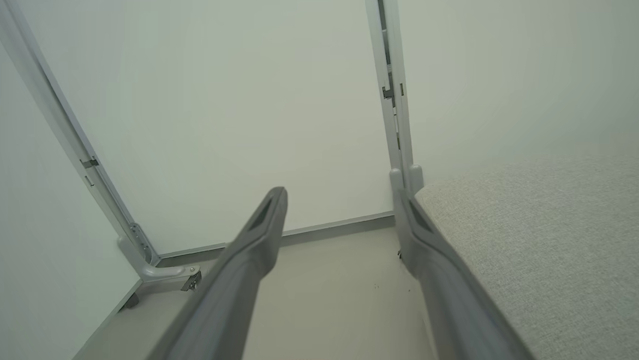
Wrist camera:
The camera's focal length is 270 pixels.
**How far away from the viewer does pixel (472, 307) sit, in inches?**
2.4

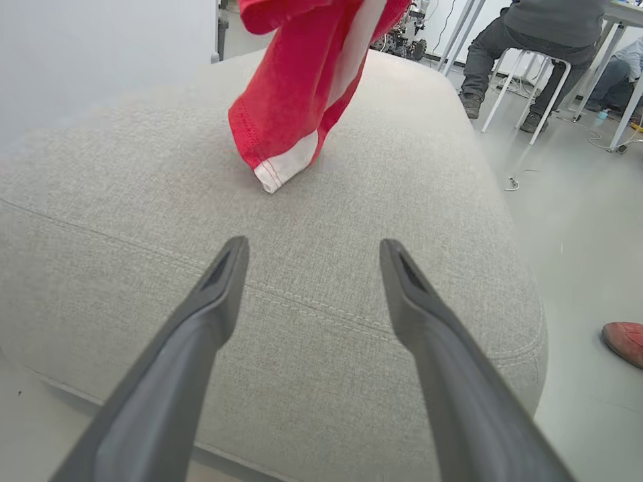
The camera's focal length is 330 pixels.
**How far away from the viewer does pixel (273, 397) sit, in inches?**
9.4

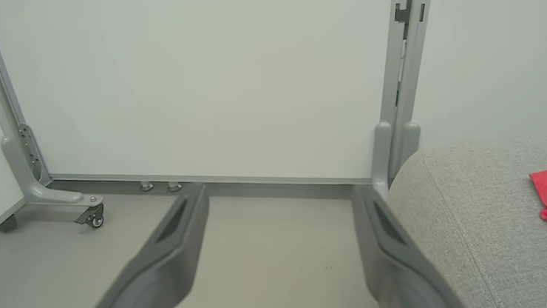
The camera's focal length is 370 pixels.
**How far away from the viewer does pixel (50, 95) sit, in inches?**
37.3

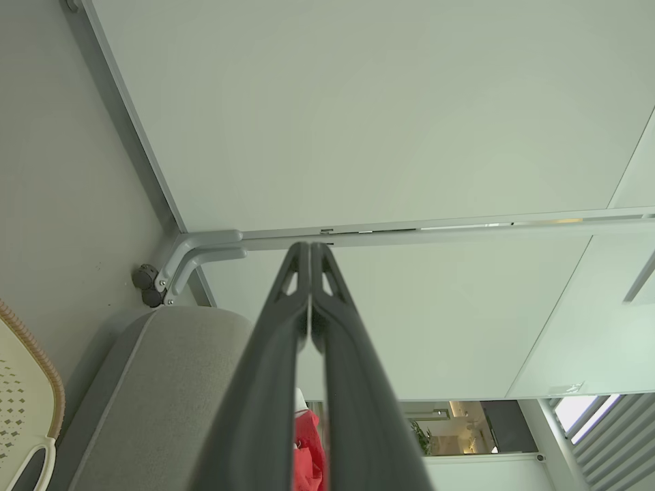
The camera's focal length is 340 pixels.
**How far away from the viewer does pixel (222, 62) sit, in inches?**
25.5

